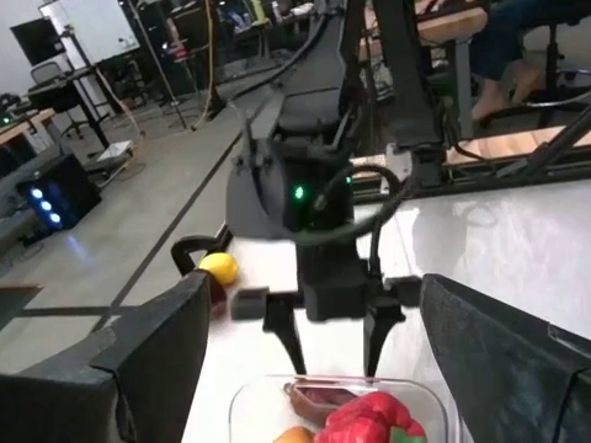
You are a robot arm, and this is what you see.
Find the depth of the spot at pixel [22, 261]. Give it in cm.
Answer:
307.0 centimeters.
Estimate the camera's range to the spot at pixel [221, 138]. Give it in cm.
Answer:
The spot at pixel [221, 138] sits about 409.8 centimeters away.
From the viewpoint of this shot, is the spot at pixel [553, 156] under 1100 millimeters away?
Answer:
yes
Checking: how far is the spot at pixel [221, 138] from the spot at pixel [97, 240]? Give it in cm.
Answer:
Close to 167.3 centimeters.
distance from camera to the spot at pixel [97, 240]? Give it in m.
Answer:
About 2.989 meters.
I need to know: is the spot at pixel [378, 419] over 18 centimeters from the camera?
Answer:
yes
